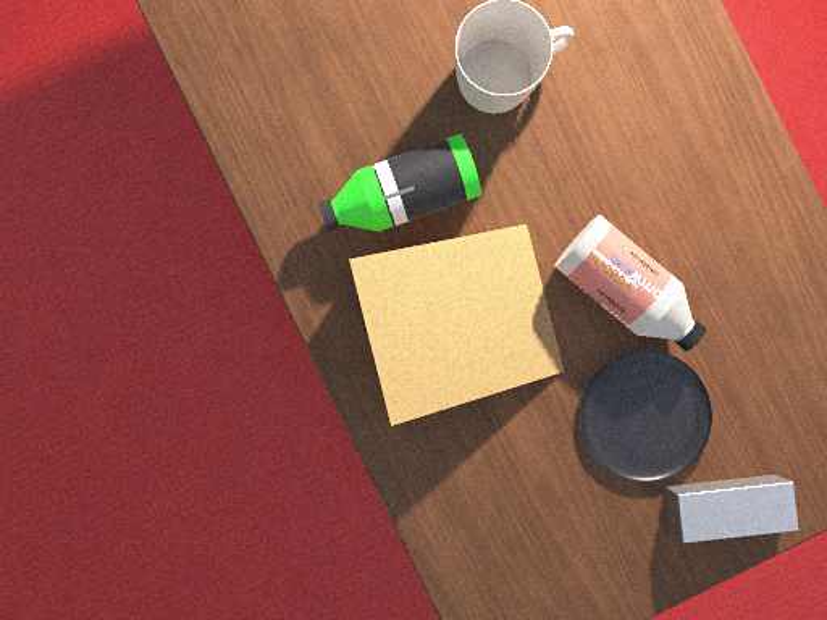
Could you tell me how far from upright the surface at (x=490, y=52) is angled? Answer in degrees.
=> 90°
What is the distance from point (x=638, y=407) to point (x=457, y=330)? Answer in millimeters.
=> 209 millimeters
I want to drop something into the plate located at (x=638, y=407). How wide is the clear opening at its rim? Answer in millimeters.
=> 132 millimeters
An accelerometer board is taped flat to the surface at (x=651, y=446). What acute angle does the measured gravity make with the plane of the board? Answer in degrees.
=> 90°
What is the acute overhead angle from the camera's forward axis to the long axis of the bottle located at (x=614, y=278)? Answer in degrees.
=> 52°
